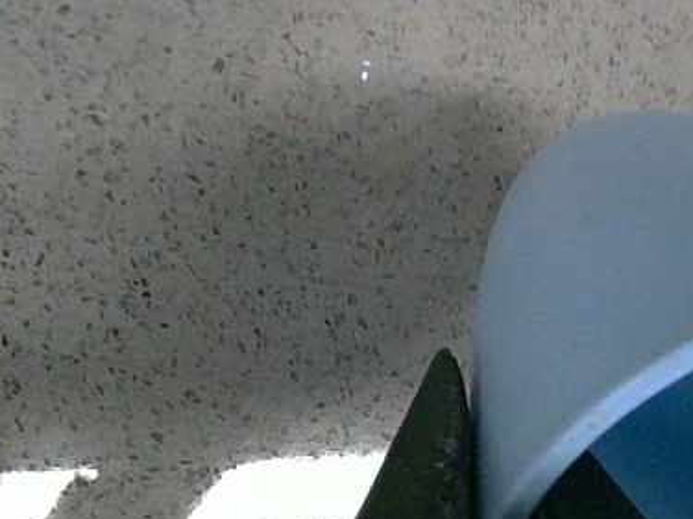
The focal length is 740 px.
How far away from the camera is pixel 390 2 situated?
21.2 centimetres

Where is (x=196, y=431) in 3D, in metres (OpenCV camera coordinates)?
(-0.038, 0.044, 0.193)

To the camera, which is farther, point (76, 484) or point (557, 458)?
point (76, 484)

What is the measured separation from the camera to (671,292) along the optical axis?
0.07m

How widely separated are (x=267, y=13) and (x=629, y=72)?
4.58 inches

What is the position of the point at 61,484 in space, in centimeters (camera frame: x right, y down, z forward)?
(-6.9, 5.5, 18.4)

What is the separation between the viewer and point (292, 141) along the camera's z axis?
20.2cm

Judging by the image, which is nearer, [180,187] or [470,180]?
[180,187]

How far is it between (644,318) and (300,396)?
0.14 meters

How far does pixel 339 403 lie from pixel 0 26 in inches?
5.06

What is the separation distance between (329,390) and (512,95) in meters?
0.10

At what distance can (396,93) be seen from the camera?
0.691 feet

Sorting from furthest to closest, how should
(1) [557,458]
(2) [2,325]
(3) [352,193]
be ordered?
(3) [352,193]
(2) [2,325]
(1) [557,458]

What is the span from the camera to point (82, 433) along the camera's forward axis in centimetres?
18.6

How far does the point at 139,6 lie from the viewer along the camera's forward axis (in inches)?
7.66

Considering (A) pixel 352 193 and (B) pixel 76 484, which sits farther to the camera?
(A) pixel 352 193

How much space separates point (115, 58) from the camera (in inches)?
7.57

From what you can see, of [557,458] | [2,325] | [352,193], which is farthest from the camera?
[352,193]

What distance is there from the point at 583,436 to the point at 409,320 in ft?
0.47

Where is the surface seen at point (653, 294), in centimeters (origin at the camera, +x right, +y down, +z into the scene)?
(3.0, 0.3, 7.1)

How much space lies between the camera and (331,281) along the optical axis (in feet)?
0.67

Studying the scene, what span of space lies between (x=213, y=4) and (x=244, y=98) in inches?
1.05

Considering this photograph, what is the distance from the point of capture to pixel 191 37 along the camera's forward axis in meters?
0.20
